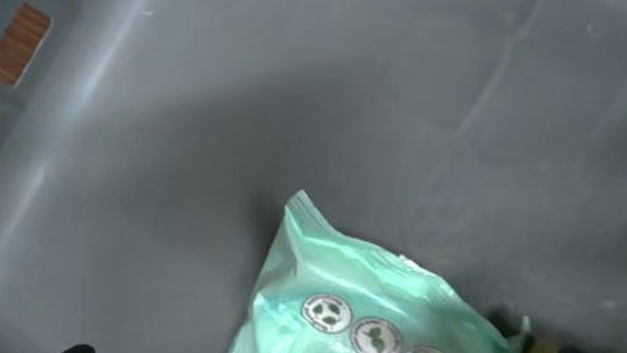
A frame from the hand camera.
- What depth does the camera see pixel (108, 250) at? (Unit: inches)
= 6.5
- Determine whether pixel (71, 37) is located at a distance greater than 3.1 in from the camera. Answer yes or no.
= yes
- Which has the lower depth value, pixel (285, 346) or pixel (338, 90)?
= pixel (285, 346)
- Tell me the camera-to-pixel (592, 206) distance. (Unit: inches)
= 5.7
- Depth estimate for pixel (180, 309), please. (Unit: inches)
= 6.3
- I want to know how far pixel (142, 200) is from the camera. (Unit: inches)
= 6.5
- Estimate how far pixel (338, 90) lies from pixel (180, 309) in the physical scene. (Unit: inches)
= 3.7
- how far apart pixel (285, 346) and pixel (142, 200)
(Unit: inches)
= 3.0
